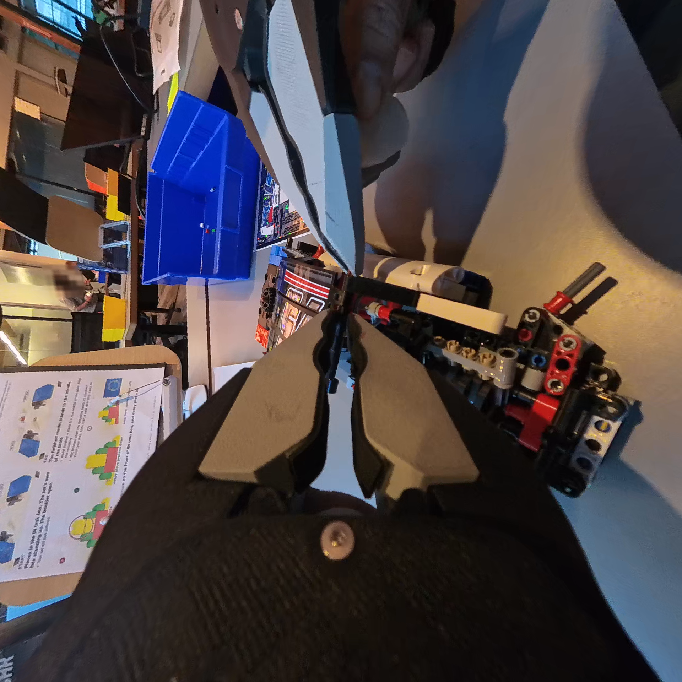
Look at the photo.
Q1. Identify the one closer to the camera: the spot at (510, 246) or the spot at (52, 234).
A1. Closer: the spot at (510, 246)

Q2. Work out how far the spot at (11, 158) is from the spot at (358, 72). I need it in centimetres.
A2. They're about 796.6 cm apart.

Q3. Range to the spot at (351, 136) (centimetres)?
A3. I'd estimate 11.2 cm.

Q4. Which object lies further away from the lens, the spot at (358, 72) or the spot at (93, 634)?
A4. The spot at (358, 72) is further away.

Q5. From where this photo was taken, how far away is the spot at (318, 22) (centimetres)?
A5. It's about 9.2 cm away.

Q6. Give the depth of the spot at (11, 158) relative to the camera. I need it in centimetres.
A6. Looks like 488.0 cm.

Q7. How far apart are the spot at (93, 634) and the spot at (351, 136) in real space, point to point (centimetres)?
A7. Roughly 14.6 cm in a straight line.

